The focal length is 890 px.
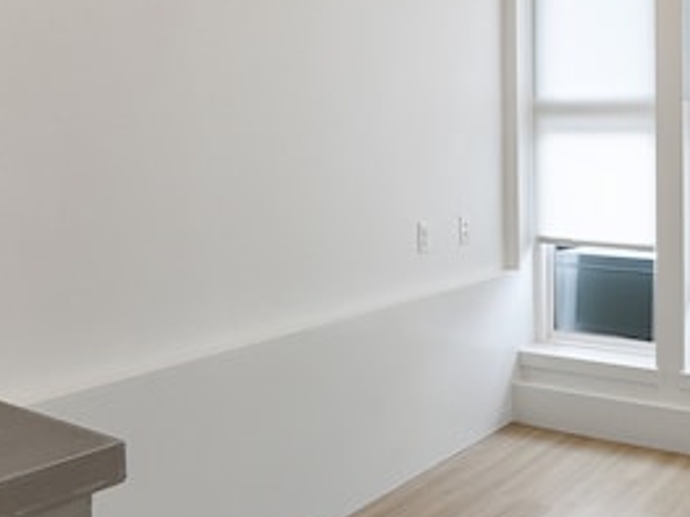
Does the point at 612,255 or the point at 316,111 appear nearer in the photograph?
the point at 316,111

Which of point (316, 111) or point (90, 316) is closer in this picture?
point (90, 316)

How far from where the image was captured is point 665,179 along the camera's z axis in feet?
12.0

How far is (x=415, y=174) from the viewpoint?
3649 millimetres

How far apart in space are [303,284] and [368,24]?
3.26 feet

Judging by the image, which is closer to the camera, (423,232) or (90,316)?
(90,316)

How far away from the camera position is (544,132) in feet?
13.5

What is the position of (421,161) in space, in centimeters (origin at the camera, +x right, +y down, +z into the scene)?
(32, -40, 367)

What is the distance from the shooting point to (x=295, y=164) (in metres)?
3.13

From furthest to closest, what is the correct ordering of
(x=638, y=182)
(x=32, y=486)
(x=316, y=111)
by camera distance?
1. (x=638, y=182)
2. (x=316, y=111)
3. (x=32, y=486)

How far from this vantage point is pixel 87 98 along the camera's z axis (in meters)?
2.54

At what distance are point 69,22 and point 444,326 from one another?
1.95 metres

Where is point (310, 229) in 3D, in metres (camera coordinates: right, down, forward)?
(-0.10, -0.11, 3.21)

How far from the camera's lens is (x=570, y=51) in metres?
3.97

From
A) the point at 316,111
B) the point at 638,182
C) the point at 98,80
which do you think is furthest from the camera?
the point at 638,182

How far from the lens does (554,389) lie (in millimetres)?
4128

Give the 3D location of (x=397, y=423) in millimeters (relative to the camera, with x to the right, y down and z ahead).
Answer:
(221, 622, 3583)

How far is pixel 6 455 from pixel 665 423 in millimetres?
3067

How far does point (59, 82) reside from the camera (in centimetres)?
247

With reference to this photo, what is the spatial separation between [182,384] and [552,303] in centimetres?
214

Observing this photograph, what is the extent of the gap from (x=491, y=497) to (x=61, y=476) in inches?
97.5

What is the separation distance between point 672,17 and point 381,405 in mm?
1983

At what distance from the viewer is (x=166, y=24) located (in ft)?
8.82
